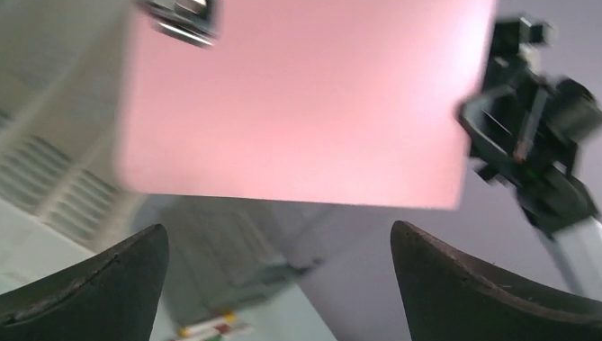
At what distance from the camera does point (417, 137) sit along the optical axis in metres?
0.325

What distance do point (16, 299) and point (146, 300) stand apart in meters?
0.050

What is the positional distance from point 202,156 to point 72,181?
1.290 feet

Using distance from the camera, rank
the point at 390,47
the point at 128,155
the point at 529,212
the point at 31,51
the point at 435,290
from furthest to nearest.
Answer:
the point at 31,51, the point at 529,212, the point at 390,47, the point at 128,155, the point at 435,290

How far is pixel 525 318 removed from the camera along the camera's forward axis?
6.8cm

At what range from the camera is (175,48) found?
9.56 inches

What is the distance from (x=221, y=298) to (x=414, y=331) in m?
0.479

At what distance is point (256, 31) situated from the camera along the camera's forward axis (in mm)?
263

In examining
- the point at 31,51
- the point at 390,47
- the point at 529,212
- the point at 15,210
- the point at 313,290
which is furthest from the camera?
the point at 313,290

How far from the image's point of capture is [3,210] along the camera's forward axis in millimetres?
338

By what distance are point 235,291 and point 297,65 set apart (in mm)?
394

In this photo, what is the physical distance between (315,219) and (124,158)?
0.735 m

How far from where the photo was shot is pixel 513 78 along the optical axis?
376mm

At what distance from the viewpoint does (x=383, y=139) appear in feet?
1.021

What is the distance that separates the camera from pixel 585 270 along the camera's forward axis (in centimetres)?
44.8

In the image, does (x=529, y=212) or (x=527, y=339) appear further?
(x=529, y=212)

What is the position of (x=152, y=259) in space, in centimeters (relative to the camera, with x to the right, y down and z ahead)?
(-5.1, 3.0, 12.8)

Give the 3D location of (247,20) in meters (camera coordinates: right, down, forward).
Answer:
(-0.036, -0.101, 0.261)

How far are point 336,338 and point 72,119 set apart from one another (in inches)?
28.85

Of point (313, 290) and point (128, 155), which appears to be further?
point (313, 290)

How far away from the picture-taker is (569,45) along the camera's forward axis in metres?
0.780

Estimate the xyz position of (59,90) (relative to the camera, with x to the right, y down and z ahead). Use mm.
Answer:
(-342, -114, 532)

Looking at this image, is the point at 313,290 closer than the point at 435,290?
No
